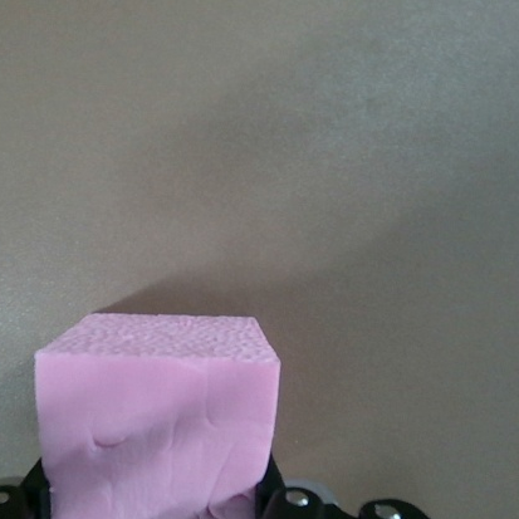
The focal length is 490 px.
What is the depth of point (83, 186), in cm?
17.3
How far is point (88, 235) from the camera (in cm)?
17.5
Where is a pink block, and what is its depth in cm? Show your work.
Location: (157, 404)
Opposite edges: (42, 448), (269, 448)
Apparent span = 269 - 42 = 227 px
Physical span ≈ 5.7 cm
Distance = focal length · physical span / apparent span = 490 · 5.7 / 227 = 12.3 cm
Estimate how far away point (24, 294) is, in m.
0.18
